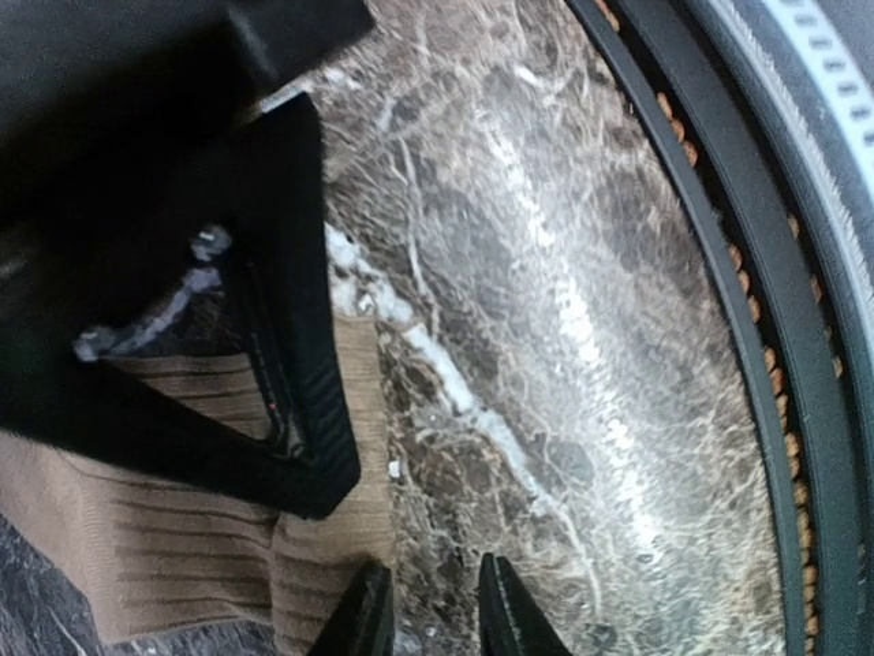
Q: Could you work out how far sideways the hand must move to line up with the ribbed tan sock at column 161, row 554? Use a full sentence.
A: In the left-right direction, the ribbed tan sock at column 161, row 554 is displaced from the claw by 0.071 meters to the left.
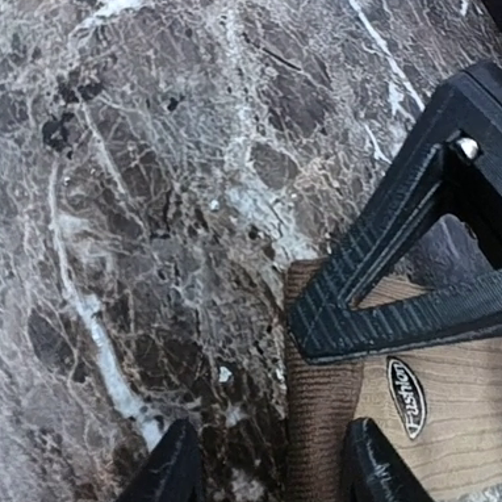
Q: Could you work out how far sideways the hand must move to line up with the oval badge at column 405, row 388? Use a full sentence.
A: In the left-right direction, the oval badge at column 405, row 388 is displaced from the claw by 0.040 meters to the right.
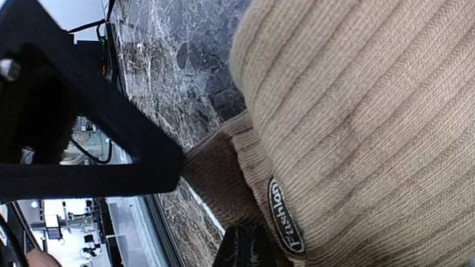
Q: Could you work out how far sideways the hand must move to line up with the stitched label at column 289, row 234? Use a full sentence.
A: In the left-right direction, the stitched label at column 289, row 234 is displaced from the claw by 0.014 meters to the right.
